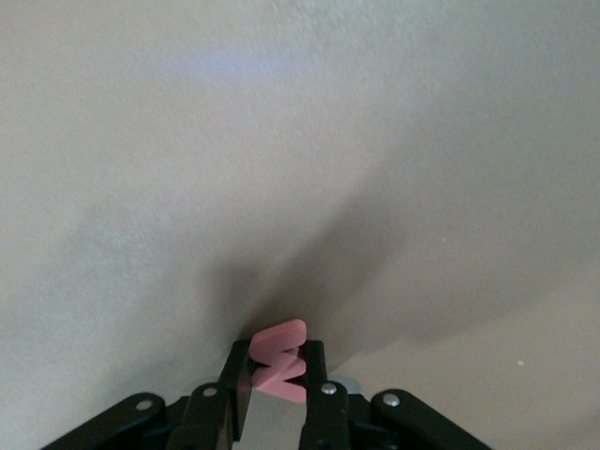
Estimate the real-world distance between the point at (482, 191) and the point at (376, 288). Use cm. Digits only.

5.8

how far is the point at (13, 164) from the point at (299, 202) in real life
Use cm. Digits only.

10.9

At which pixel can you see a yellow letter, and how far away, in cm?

no yellow letter visible

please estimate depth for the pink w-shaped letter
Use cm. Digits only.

14.6

